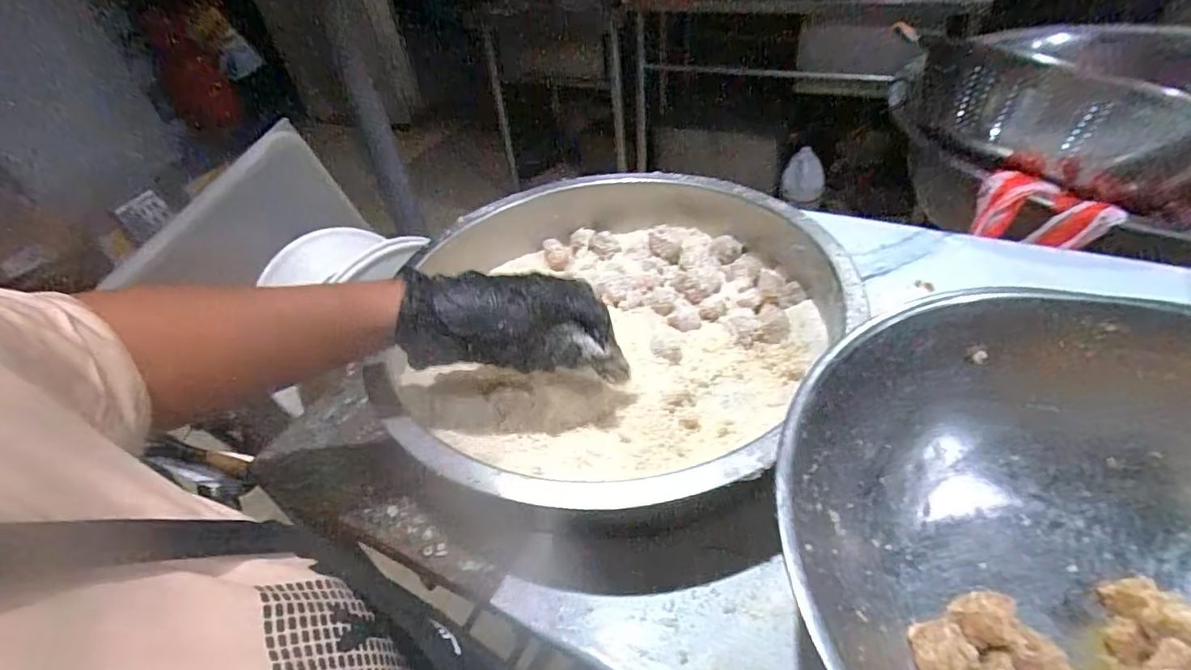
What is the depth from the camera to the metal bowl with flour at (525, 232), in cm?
47.3
